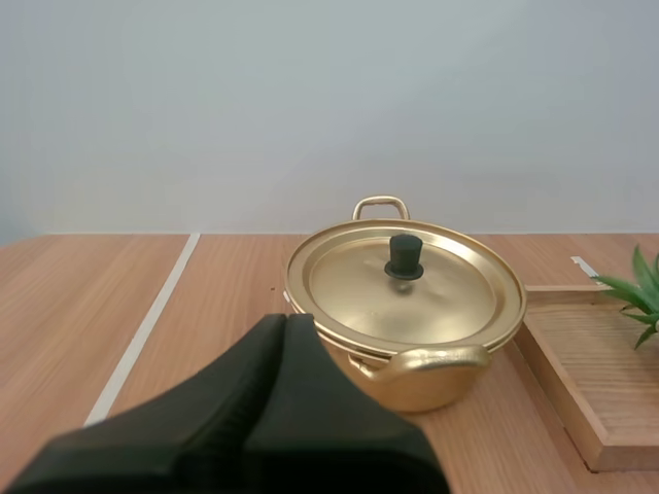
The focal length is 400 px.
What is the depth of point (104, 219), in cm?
48.5
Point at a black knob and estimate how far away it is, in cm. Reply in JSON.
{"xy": [404, 267], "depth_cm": 28.3}
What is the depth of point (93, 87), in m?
0.42
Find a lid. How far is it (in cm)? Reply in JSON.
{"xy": [387, 287], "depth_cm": 27.8}
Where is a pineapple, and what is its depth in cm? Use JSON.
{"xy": [642, 297], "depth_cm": 31.2}
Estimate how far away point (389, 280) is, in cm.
28.4
